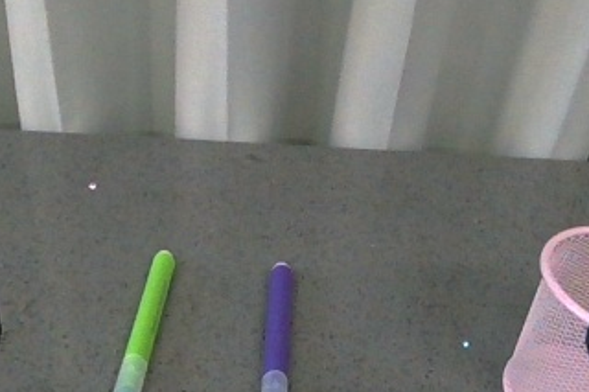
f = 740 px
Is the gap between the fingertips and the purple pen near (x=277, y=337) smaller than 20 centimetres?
No
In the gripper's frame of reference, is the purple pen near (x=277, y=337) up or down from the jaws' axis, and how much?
Down by 25.9 centimetres
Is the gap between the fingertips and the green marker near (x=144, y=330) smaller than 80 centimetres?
Yes
